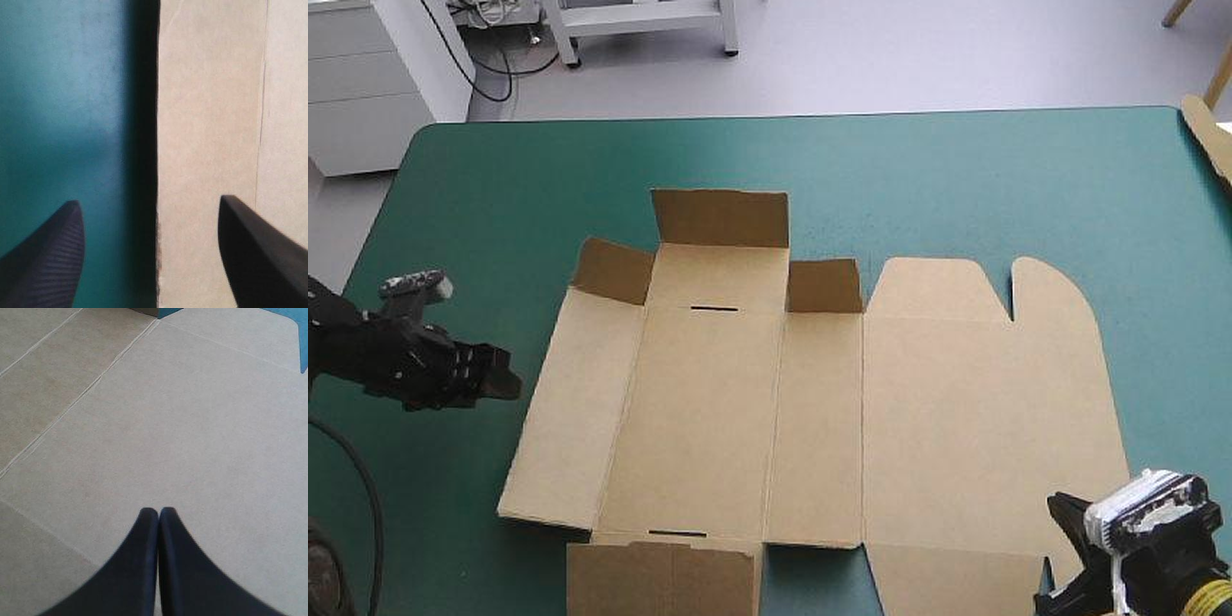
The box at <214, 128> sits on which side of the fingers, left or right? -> right
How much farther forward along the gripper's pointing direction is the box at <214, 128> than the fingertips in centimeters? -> about 11.5 cm
